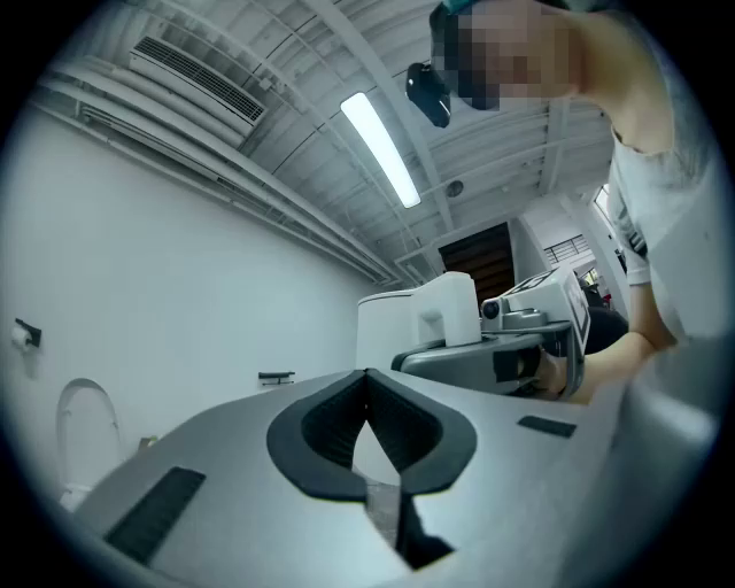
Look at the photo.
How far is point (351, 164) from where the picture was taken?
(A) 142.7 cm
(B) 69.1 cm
A
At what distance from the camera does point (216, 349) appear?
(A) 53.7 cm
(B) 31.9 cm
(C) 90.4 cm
C
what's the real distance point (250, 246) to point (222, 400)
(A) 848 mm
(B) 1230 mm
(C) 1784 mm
B
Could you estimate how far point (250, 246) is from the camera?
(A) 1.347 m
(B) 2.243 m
A
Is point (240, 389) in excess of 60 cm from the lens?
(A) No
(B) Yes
B
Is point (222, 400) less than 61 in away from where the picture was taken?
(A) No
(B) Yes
B
